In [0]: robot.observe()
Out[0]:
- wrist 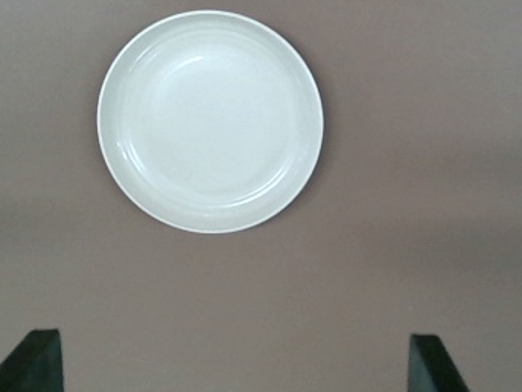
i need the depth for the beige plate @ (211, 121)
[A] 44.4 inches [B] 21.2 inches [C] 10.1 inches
B
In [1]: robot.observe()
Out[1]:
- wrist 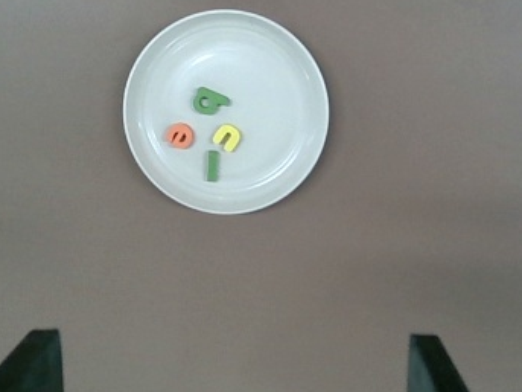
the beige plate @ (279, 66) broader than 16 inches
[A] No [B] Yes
A
